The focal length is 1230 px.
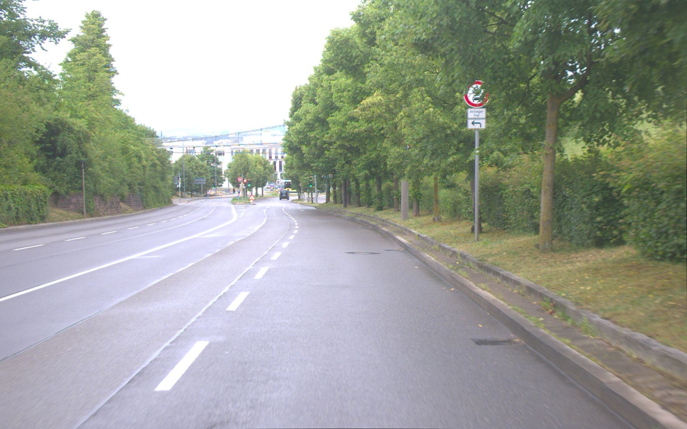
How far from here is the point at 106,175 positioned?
62749 mm

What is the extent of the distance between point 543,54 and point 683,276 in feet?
23.1

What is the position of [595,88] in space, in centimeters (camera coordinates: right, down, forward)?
(452, -215, 2180)

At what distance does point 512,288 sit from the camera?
668 inches

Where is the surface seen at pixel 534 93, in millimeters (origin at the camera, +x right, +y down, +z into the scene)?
(3499, -2096, 22169)

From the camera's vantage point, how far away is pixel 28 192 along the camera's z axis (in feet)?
151

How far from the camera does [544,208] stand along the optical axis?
25.4 m

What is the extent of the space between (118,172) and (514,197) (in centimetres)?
4370

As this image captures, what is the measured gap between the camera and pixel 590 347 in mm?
10788

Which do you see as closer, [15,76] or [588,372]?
[588,372]

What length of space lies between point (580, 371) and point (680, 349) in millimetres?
1042

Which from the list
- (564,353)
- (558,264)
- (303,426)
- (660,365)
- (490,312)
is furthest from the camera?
(558,264)

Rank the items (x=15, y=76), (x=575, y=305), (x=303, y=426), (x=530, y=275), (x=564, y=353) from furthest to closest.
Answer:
1. (x=15, y=76)
2. (x=530, y=275)
3. (x=575, y=305)
4. (x=564, y=353)
5. (x=303, y=426)

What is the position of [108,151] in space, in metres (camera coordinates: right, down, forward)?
(-12.11, -3.03, 63.98)

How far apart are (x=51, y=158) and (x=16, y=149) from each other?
10497 millimetres

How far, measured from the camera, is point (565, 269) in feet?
58.8

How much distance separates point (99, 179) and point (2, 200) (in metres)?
19.6

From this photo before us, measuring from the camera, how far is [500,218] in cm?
3221

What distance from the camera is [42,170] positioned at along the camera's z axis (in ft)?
163

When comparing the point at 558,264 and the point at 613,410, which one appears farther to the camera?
the point at 558,264

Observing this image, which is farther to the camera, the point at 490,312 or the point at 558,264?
the point at 558,264

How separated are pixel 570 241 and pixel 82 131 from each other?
43.1 metres

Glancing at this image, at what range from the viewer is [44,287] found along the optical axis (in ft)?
59.9
